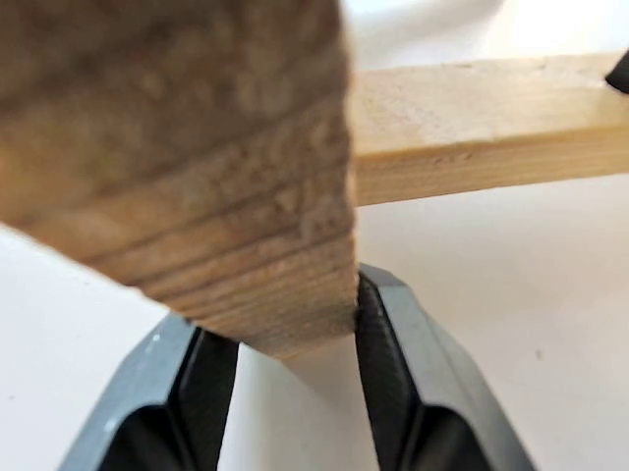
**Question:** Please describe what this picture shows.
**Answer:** A blurry block of brown wood with visible grain lies close to the camera between two dark gripper fingers, with a paler wooden bar extending to the right above a white surface.

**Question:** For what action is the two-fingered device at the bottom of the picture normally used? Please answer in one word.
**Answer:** Gripping

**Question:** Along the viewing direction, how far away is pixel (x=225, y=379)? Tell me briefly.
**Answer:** Maybe 75 mm.

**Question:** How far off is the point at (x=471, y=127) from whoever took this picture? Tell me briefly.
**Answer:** Around 86 mm.

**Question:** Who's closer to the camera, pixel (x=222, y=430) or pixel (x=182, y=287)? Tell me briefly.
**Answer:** The closer one is pixel (x=182, y=287).

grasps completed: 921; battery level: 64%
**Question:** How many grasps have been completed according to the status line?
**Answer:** According to the status line, 921 grasps have been completed.

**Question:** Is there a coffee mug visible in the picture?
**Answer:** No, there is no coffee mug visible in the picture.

